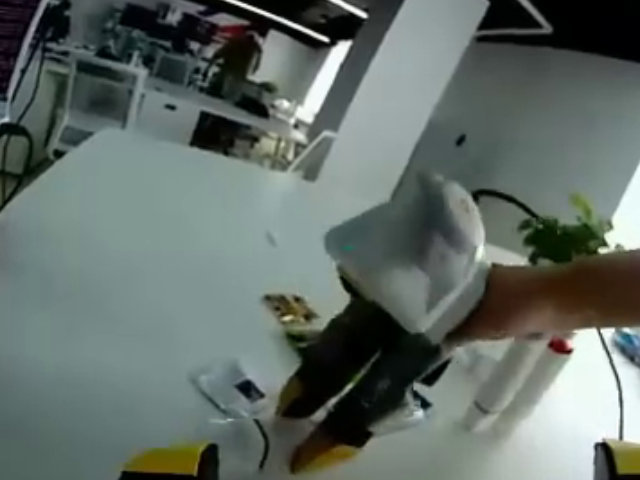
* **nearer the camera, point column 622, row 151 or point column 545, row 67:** point column 622, row 151
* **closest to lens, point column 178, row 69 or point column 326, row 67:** point column 178, row 69
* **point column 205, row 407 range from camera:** 0.28 meters
